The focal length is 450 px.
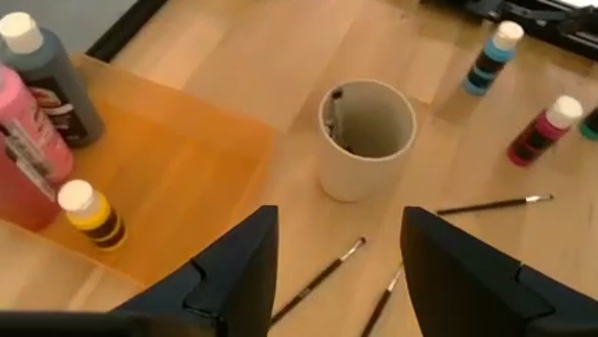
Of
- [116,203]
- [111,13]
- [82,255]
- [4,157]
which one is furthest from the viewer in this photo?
[111,13]

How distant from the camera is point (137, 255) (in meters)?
0.443

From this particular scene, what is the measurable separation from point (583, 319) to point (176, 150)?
1.563 feet

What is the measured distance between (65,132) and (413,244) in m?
0.449

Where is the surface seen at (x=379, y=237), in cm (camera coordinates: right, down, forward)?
(8.4, 7.2, 47.1)

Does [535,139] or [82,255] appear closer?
[82,255]

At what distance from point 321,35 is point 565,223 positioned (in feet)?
1.221

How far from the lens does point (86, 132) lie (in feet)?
1.555

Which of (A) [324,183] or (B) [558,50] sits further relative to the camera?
(B) [558,50]

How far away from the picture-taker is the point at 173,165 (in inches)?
19.31

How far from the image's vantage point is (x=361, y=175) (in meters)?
0.408

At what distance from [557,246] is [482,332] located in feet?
1.595

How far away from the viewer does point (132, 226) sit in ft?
1.494

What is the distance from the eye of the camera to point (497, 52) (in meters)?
0.509

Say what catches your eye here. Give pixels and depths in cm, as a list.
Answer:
- cup (366, 139): 46.2 cm

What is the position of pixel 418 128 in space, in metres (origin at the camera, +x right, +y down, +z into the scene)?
(0.144, -0.049, 0.540)

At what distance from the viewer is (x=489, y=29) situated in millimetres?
631

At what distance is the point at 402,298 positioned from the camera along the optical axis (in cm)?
44.4
